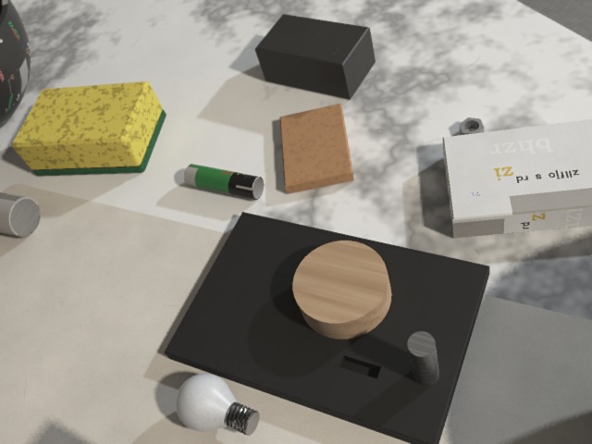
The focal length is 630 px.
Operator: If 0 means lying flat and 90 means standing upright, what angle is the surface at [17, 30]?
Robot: ~85 deg.
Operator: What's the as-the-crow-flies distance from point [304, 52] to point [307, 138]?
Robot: ~61 mm.
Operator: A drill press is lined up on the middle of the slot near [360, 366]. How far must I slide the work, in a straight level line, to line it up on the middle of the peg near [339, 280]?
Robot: ~39 mm.
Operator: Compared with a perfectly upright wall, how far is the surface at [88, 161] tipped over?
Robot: ~0 deg.
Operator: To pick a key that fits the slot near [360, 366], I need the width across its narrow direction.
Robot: ~6 mm.
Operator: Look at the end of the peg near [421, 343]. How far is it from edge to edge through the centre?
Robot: ~11 mm.
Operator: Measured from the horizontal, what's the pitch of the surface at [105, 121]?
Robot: ~0 deg.
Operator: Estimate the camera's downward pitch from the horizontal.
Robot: ~51 deg.
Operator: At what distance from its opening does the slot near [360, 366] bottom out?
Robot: ~6 mm.
